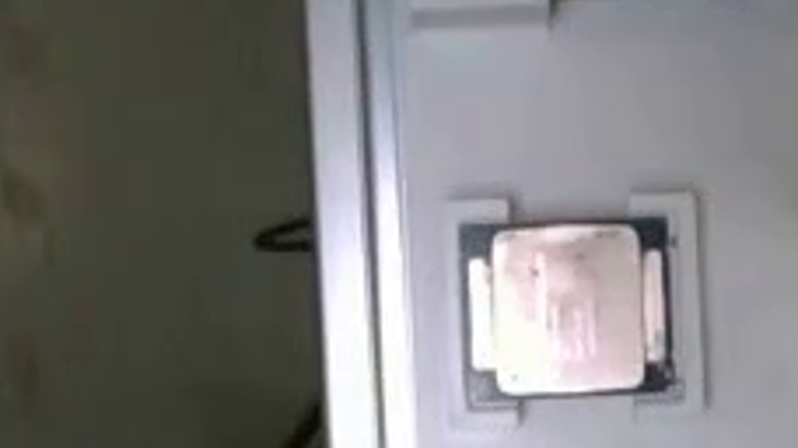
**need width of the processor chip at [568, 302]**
~5.1 centimeters

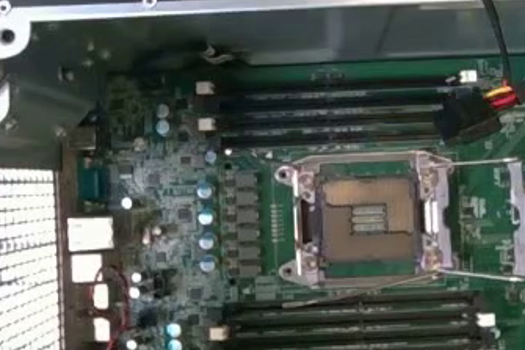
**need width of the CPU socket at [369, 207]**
~8.6 centimeters

